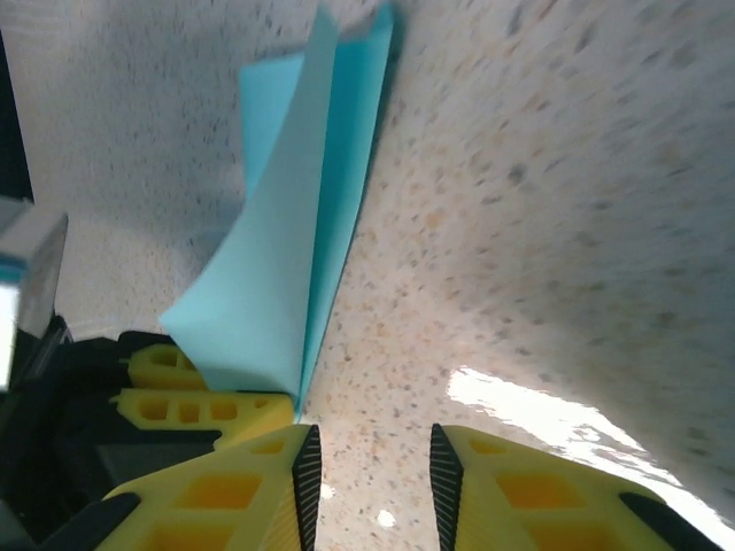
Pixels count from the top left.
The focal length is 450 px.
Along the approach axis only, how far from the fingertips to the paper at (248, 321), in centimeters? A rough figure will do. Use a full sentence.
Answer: Moving straight along its axis, the tool tip reaches the level of the paper at (248, 321) after 5 centimeters.
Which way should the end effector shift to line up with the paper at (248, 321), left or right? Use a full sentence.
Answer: From the hand's current position, the paper at (248, 321) is to the left.
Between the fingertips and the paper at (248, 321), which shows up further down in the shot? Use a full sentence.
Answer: The fingertips are further down in the shot.
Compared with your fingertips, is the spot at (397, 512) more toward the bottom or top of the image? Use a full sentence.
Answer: The spot at (397, 512) is closer to the bottom edge than the fingertips.
